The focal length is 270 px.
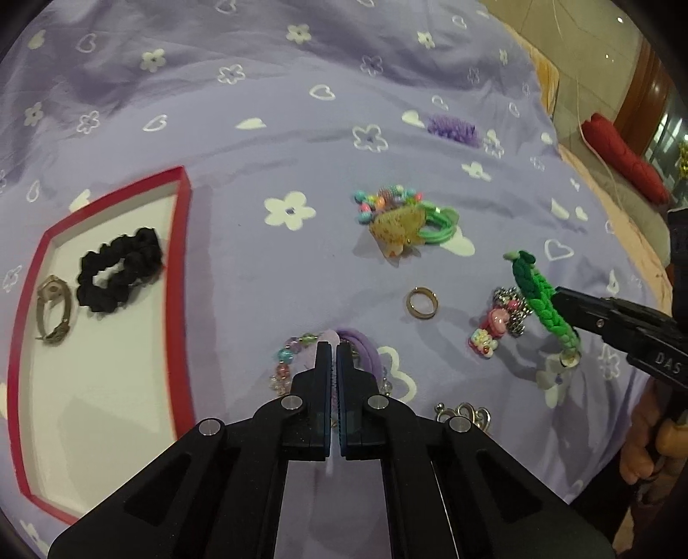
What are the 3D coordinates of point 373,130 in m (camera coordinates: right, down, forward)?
(0.049, -0.179, 0.274)

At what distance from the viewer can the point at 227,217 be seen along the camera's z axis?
20.4 centimetres

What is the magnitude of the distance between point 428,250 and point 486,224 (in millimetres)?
89

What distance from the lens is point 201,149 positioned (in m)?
0.241

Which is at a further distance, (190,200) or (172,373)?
(190,200)

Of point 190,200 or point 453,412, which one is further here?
point 190,200

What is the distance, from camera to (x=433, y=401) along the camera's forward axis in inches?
5.42

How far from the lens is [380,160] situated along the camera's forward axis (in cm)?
26.0

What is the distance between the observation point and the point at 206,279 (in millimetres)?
173

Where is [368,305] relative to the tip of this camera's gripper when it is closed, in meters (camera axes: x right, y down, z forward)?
(0.024, -0.020, 0.044)

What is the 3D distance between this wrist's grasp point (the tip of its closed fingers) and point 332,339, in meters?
0.025

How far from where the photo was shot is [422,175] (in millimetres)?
255

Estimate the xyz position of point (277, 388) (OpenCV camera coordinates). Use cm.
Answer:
(-3.0, 5.9, 13.9)

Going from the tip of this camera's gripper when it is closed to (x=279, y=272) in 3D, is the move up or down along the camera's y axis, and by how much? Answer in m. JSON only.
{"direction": "up", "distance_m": 0.042}

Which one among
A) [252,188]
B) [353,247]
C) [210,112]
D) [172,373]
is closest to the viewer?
[172,373]

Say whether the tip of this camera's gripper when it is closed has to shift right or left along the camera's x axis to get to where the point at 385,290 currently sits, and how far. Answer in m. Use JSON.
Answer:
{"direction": "right", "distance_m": 0.037}

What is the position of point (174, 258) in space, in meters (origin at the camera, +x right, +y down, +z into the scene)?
(-0.105, -0.016, 0.155)

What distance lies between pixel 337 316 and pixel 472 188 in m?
0.219

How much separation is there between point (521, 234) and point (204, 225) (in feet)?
1.032

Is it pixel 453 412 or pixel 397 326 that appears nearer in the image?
pixel 453 412

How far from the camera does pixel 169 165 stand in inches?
9.08

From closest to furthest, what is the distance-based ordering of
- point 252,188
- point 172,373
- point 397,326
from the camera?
point 172,373 < point 397,326 < point 252,188

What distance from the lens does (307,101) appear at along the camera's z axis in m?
0.309

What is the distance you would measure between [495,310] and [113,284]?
28.4cm

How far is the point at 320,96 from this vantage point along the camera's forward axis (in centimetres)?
32.1

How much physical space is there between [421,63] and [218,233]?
48.6 centimetres
